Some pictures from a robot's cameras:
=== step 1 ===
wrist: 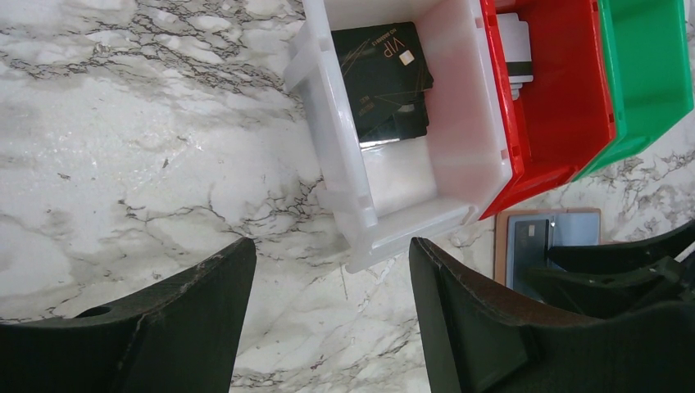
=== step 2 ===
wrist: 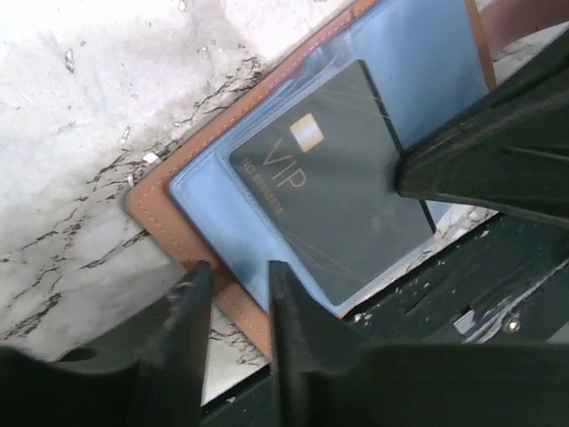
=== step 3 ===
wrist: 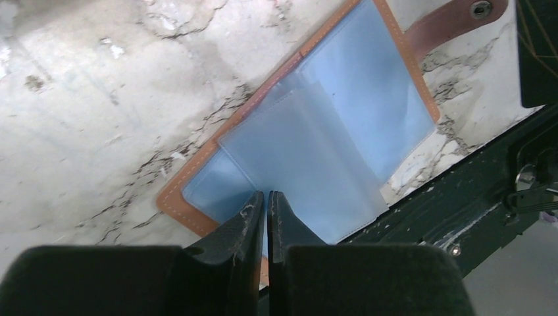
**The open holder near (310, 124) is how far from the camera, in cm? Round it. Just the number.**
15

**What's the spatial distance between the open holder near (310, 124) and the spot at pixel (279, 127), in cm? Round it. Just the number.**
2

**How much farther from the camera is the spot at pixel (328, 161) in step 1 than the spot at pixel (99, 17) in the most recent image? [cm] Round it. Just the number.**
14

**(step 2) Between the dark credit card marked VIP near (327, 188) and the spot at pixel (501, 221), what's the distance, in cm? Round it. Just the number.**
14

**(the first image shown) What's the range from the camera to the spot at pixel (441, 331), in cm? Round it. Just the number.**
10

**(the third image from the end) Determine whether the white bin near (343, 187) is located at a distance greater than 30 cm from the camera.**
no

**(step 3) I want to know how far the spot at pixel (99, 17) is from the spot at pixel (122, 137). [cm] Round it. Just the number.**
5

